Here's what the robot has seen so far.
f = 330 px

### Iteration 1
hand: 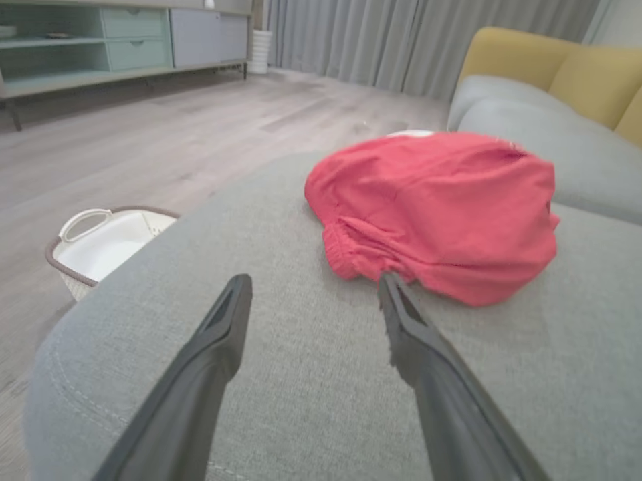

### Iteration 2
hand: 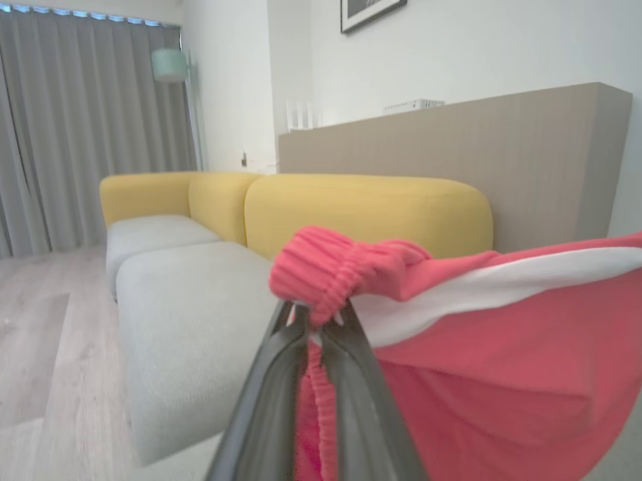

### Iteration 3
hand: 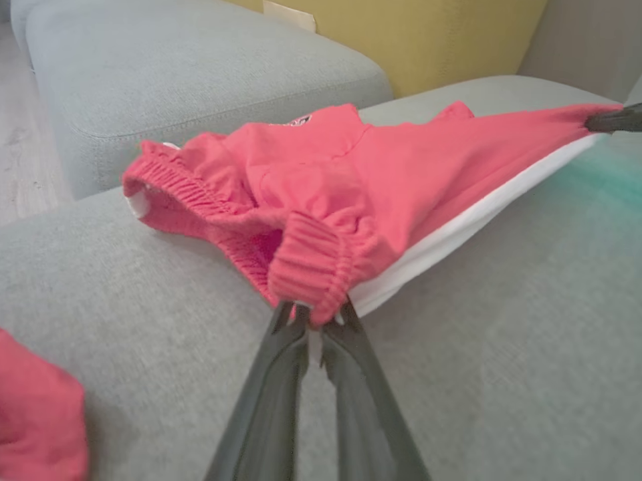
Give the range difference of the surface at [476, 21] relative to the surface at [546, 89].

Roughly 9.6 cm

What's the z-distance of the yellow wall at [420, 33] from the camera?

Roughly 59.9 cm

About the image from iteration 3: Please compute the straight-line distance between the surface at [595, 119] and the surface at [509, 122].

Roughly 6.9 cm

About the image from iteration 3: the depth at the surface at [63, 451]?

Roughly 10.1 cm

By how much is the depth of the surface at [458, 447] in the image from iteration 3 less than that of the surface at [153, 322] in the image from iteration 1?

9.6 cm

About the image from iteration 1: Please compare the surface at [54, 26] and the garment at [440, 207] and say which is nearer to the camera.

The garment at [440, 207]

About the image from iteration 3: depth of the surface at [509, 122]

Roughly 25.1 cm

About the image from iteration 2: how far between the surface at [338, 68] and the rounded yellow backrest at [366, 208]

Roughly 121.2 cm

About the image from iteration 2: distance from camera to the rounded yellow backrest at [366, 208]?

Roughly 90.1 cm

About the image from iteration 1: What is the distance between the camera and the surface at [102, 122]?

Roughly 158.3 cm

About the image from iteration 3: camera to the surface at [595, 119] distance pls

Roughly 25.2 cm

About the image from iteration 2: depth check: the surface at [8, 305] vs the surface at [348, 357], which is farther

The surface at [8, 305]

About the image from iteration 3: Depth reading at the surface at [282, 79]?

Roughly 51.6 cm

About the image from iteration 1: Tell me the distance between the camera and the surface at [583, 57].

Roughly 191.5 cm

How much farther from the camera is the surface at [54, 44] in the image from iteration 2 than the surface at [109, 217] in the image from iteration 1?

202.8 cm

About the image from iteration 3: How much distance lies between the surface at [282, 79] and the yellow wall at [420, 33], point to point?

Roughly 28.1 cm

